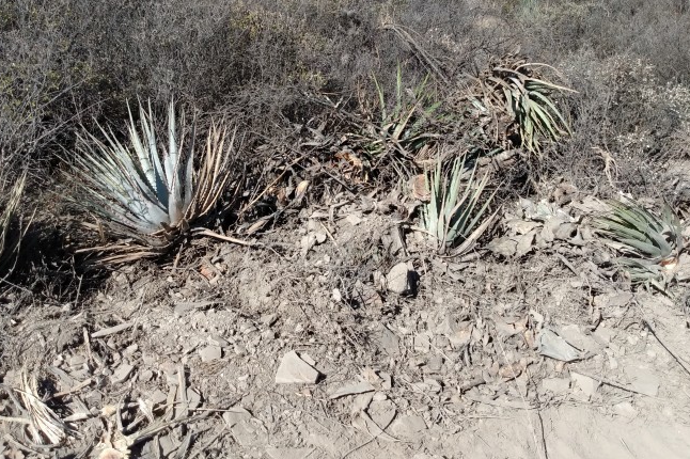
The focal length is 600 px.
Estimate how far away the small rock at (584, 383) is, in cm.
350.2
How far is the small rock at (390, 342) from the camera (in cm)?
366.4
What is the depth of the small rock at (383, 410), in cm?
320.1
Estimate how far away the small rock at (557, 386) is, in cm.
349.6
